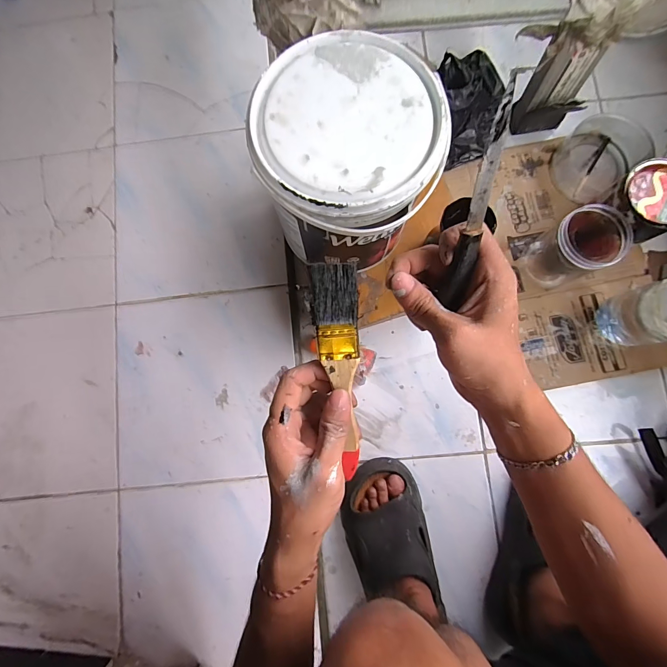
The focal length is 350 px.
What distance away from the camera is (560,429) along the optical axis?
0.246m

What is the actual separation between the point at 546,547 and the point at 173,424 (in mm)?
514

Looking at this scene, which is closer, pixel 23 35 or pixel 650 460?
pixel 650 460

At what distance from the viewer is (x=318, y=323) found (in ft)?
0.835

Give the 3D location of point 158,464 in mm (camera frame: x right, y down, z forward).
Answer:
(-279, 209, 560)

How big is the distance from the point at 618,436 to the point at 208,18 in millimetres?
1039

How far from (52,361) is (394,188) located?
0.618 metres

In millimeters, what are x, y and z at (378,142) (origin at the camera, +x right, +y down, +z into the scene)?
(39, -167, 302)

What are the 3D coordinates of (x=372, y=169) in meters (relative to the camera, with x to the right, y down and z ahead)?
(0.033, -0.141, 0.298)

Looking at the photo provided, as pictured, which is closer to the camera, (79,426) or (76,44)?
(79,426)

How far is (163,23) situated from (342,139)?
0.638 metres

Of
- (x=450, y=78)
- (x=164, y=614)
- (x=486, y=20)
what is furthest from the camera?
(x=450, y=78)

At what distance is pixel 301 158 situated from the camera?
11.80 inches

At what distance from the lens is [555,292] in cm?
60.6

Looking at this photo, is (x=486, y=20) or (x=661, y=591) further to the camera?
(x=486, y=20)

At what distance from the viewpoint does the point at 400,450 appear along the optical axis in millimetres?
584

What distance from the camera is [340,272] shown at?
244mm

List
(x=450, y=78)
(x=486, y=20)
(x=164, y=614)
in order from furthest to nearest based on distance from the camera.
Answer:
(x=450, y=78)
(x=164, y=614)
(x=486, y=20)

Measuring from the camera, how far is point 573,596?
271 millimetres

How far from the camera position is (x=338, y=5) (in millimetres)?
395

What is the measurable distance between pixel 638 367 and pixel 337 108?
609mm

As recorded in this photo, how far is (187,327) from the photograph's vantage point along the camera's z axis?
1.915ft

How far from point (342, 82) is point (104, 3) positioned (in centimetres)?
70.7
